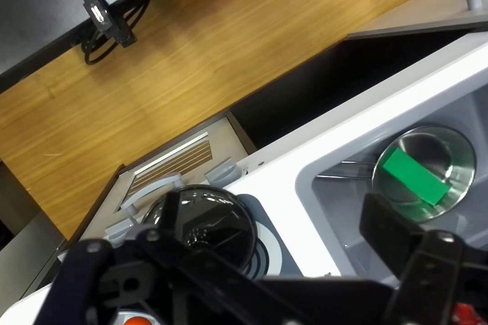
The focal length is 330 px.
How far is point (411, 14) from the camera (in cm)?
57.2
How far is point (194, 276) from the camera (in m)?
0.09
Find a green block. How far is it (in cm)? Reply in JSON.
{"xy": [415, 176], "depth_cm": 39.4}
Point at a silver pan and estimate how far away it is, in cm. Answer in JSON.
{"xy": [431, 146], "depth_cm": 39.7}
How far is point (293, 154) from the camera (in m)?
0.33
